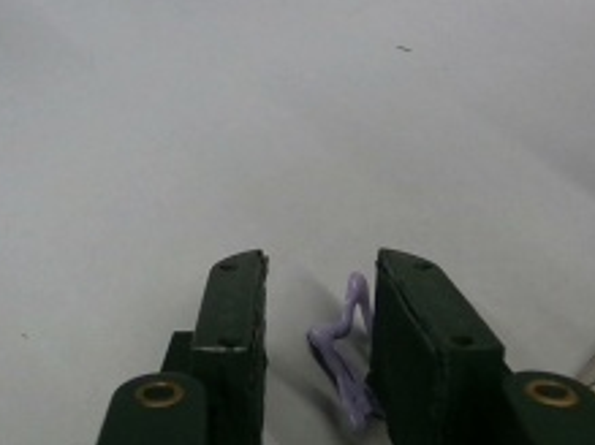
The z-distance from the camera to the point at <210, 223> is 13.0 cm.
Between the point at <517, 427> and the point at <207, 44>, the nearer to the camera turns out to be the point at <517, 427>.
The 3D distance between the point at <207, 44> and the point at <555, 85> comes to 9.5 cm.
The z-distance from the camera to the point at <99, 25> is 16.5 cm.
